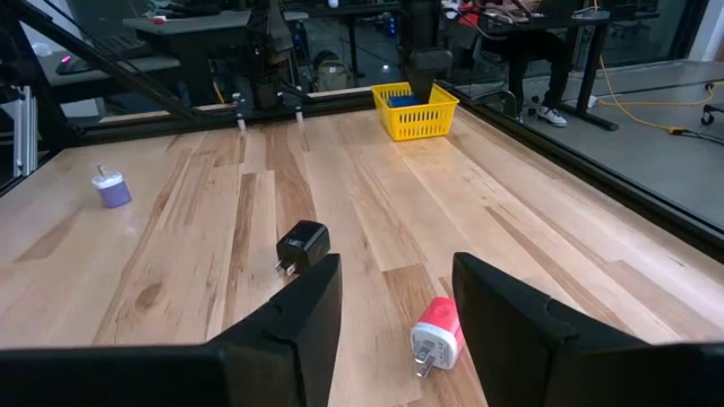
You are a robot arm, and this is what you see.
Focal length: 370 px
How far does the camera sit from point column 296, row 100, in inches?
approx. 29.3 in

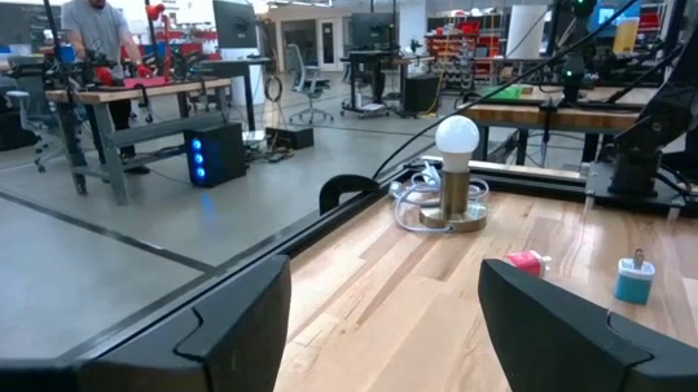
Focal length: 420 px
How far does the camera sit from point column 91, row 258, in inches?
approx. 85.4 in

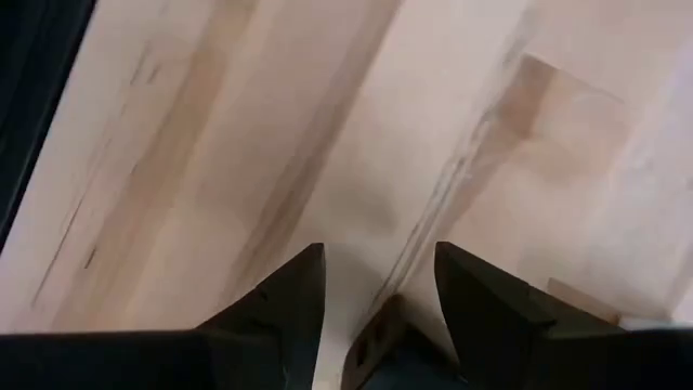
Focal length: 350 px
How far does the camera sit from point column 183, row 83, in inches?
approx. 4.9 in

